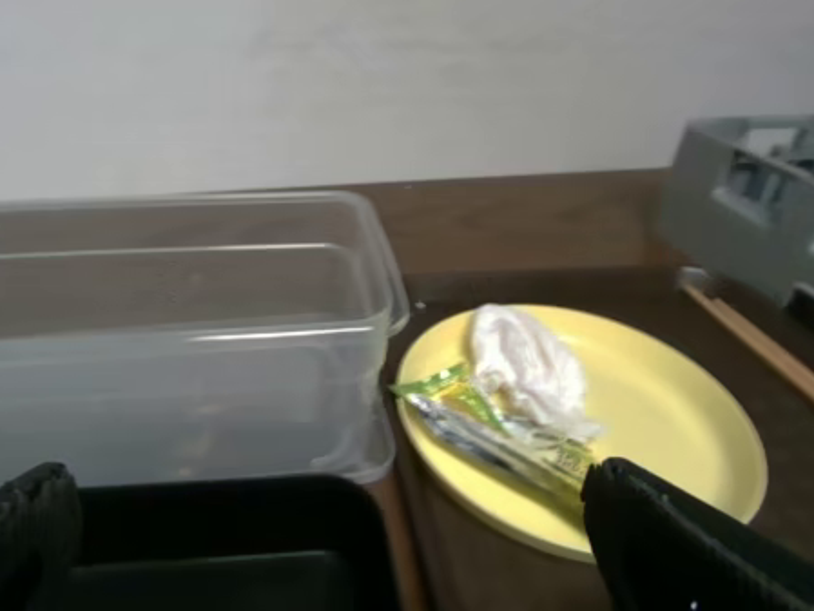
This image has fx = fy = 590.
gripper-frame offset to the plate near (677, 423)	right: 19.6 cm, down: 14.2 cm, forward: 19.1 cm
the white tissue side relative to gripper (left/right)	right
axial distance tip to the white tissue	21.1 cm
